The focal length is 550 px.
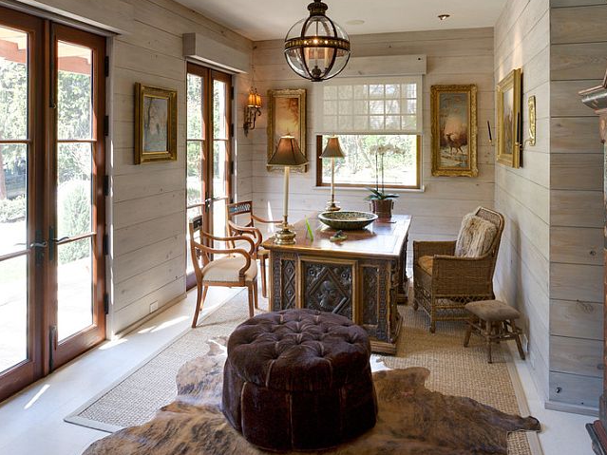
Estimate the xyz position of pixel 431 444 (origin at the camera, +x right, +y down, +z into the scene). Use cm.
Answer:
(61, 104, 270)

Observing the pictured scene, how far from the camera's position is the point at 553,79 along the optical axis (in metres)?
3.04

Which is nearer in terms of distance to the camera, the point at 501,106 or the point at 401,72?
the point at 501,106

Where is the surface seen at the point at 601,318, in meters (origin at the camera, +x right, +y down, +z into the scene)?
(1.62, 0.49, 3.10)

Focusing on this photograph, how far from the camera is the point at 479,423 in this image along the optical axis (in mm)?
2939

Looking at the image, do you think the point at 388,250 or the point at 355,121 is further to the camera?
the point at 355,121

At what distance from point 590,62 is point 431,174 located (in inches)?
128

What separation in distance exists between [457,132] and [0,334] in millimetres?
4868

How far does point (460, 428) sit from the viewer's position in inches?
113

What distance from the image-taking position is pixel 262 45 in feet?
21.5

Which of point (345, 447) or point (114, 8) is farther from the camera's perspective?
point (114, 8)

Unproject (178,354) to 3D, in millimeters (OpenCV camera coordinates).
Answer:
(-876, 885, 3797)

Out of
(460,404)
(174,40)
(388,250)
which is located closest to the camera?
(460,404)

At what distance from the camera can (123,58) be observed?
3.96 meters

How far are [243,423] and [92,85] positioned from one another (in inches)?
99.6

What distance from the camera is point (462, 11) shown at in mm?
5250

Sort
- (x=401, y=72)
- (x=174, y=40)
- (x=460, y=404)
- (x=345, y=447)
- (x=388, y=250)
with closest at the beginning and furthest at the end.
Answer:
1. (x=345, y=447)
2. (x=460, y=404)
3. (x=388, y=250)
4. (x=174, y=40)
5. (x=401, y=72)

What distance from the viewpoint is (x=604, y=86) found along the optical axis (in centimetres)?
234

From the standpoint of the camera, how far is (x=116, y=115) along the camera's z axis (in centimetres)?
393

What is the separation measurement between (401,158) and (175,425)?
440cm

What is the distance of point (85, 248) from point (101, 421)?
134cm

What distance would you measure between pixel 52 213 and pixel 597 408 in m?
3.37

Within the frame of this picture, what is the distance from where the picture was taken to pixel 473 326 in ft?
13.1
